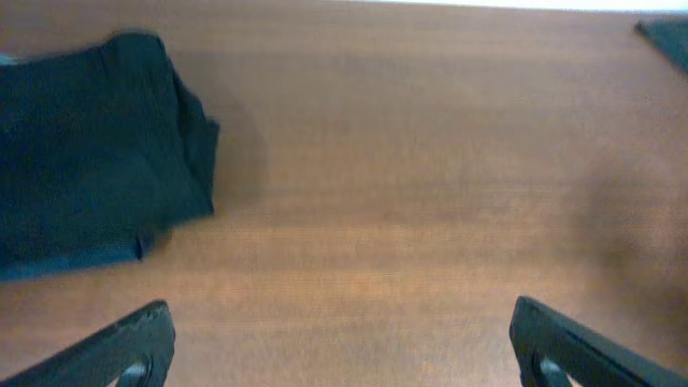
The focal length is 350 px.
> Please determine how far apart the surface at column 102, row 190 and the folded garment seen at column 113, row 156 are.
3.3 centimetres
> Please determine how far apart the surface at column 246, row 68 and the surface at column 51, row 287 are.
33.0 centimetres
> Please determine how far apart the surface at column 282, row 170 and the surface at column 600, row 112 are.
44.9 centimetres
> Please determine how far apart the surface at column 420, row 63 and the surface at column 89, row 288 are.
47.9 centimetres
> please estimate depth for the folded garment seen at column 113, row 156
30.0 centimetres
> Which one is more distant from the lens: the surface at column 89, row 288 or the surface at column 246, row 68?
the surface at column 246, row 68
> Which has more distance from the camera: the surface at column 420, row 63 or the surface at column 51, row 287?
the surface at column 420, row 63
